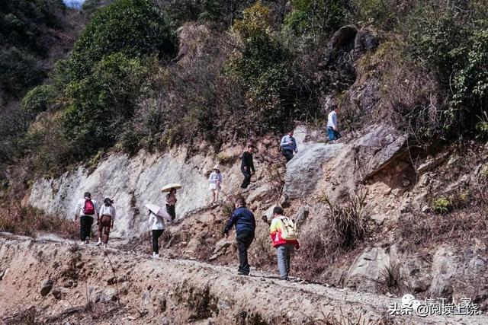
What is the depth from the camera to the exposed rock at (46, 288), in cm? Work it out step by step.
Opposite edges: (50, 280), (42, 296)
Physical span across the line of sight ≈ 42.9 cm
Span in pixels = √((50 - 42)² + (296 - 280)²) = 18 px
Focal length ≈ 470 px
Distance from the camera = focal length × physical span / span in pixels = 470 × 42.9 / 18 = 1120.2 cm
